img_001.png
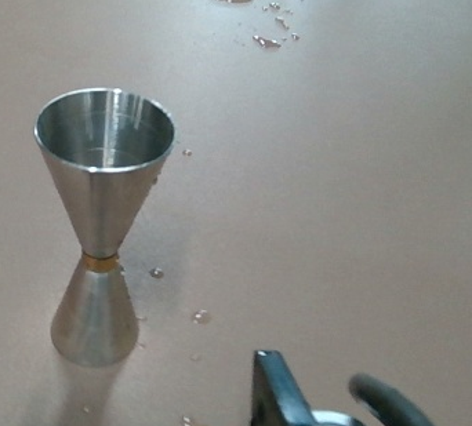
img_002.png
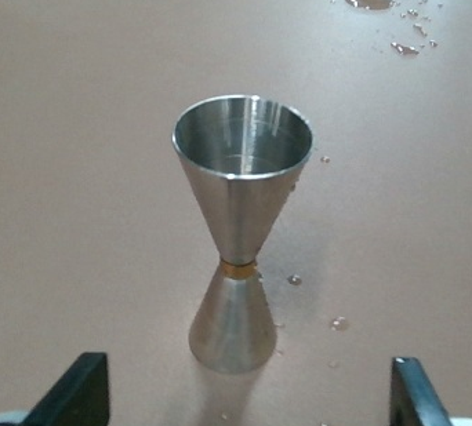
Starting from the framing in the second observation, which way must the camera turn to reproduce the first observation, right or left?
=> right
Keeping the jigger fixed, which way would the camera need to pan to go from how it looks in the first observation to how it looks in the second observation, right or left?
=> left
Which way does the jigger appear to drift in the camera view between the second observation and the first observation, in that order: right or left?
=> left
